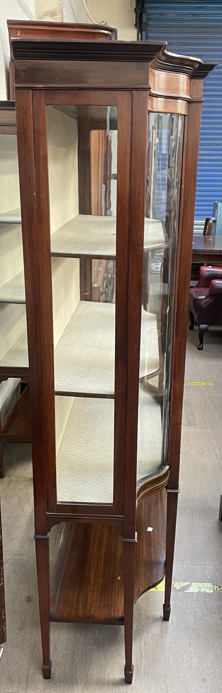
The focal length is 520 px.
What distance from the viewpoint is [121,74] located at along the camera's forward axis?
105 centimetres

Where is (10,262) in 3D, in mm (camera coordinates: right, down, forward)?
(-514, -427, 2658)

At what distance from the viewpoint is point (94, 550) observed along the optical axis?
1882 millimetres

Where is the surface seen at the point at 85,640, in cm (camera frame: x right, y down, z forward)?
(-8, 98, 174)

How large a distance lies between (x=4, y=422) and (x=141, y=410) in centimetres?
157

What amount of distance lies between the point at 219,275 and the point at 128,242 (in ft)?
12.6

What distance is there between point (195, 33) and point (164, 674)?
5998mm

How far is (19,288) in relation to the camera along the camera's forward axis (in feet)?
8.20

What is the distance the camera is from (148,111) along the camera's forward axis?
1133 millimetres

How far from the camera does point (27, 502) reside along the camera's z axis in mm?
2475

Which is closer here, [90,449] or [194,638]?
[90,449]

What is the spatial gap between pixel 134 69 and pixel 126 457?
898 millimetres

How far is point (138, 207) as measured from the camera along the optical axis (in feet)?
3.74

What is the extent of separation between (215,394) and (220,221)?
8.89ft

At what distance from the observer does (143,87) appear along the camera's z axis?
3.47 ft

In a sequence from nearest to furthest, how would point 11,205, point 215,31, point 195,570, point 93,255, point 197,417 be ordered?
1. point 93,255
2. point 195,570
3. point 11,205
4. point 197,417
5. point 215,31

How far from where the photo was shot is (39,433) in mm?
1338

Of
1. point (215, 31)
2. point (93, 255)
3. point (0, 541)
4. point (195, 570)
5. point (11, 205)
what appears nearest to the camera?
point (93, 255)

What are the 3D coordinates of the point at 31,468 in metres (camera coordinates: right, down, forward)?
(-0.42, 0.65, 2.80)

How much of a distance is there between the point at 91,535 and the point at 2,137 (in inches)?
68.7

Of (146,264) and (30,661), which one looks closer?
(146,264)

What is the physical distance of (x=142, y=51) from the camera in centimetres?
103
